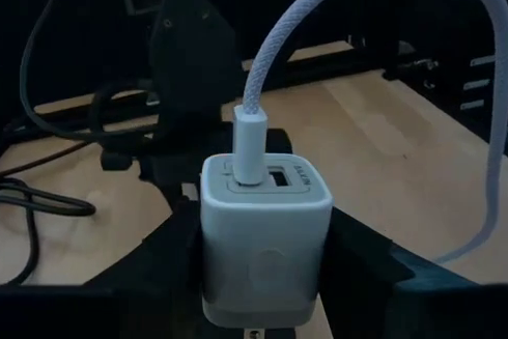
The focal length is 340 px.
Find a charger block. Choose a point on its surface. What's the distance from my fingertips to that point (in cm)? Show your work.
Where the fingertips would meet: pixel (252, 214), depth: about 11.0 cm
Charger block: pixel (262, 229), depth: about 7.8 cm
Forward = object depth - fingertip depth = 7.8 - 11.0 = -3.2 cm
Right of the fingertips: about 0.0 cm
Down from the fingertips: about -0.2 cm
Distance = sqrt(forward^2 + right^2 + down^2) = sqrt((-3.2)^2 + 0.0^2 + (-0.2)^2) = 3.2 cm
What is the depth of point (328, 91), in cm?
57.4
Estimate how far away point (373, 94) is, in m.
0.54
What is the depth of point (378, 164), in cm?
39.9
